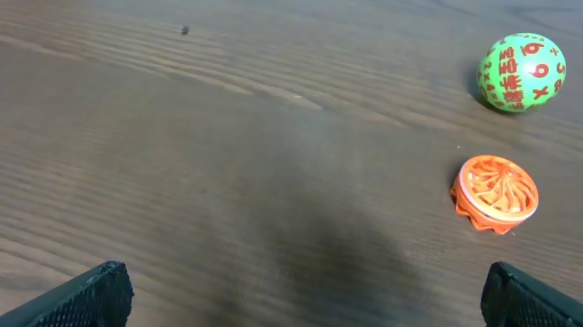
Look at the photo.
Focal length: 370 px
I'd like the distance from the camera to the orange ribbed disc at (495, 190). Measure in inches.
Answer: 9.5 in
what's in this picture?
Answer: a green ball with red markings and a round orange plastic object with ribs sit on a dark wooden surface, with two black gripper tips at the bottom corners.
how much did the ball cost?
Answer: can't tell from a photo
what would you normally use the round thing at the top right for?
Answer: it looks like a toy ball, so it'd normally be for playing with.
